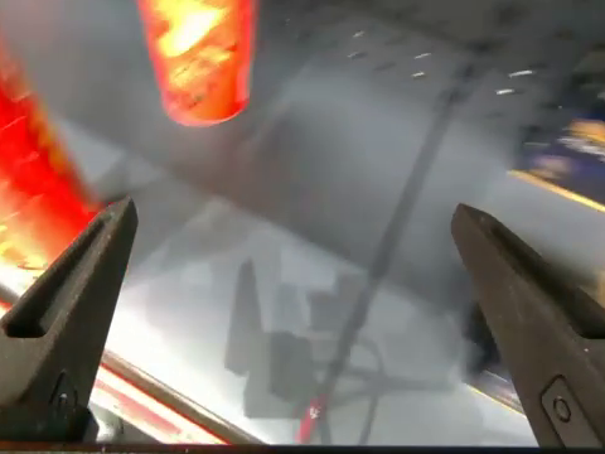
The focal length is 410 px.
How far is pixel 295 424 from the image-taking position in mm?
239

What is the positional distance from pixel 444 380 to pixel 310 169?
173 mm

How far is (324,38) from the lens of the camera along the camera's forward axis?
360 mm

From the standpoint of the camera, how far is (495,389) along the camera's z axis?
0.249 metres

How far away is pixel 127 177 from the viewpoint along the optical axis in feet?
1.013

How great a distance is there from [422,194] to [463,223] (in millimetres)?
205

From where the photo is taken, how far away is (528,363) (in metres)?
0.092

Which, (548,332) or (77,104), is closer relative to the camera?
(548,332)

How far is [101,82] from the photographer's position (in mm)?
362

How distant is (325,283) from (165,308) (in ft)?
0.352

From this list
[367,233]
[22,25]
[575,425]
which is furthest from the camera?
[22,25]

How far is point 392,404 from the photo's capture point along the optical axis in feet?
0.823

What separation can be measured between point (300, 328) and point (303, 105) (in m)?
0.193

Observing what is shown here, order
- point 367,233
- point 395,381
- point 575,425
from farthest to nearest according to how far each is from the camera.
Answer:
1. point 367,233
2. point 395,381
3. point 575,425

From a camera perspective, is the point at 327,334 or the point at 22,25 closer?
the point at 327,334

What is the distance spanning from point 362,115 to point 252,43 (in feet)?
0.408

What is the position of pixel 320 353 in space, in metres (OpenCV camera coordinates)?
(0.011, 0.080, 0.259)

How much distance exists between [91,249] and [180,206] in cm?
21.1

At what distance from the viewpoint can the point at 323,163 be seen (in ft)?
1.076

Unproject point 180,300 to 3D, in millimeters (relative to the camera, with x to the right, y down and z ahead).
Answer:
(-80, 49, 264)

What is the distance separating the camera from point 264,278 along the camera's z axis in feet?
0.911

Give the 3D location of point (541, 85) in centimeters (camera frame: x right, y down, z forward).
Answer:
(19.0, -11.4, 34.4)
